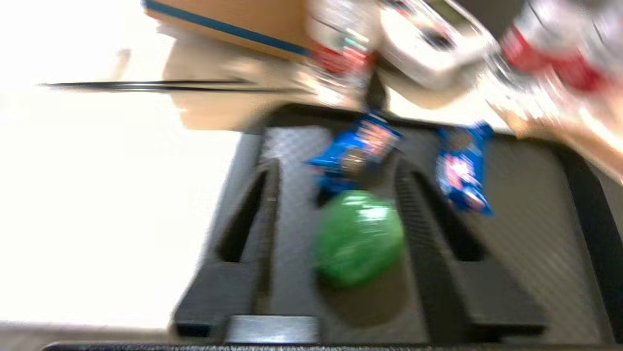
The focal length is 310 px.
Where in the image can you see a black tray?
[535,234]

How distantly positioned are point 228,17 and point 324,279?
0.378m

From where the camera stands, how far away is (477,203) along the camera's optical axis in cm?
37.4

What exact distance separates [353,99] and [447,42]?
7.28 inches

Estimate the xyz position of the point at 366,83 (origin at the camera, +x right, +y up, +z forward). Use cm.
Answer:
(7.9, 13.4, 47.4)

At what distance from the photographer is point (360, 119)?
434 millimetres

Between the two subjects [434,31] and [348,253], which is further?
[434,31]

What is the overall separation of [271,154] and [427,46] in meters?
0.295

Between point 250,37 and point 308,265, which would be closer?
point 308,265

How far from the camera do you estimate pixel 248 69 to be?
0.479 metres

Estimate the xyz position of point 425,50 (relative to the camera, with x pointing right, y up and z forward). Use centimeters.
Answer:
(16.8, 18.5, 47.7)

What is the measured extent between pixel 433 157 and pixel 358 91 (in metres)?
0.144

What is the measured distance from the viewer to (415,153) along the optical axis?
431mm

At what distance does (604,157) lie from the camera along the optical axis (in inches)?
17.15

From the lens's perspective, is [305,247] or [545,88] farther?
[545,88]

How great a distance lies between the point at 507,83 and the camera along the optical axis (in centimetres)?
51.0

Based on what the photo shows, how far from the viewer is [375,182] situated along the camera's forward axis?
396 mm

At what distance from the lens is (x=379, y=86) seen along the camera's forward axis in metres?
0.476
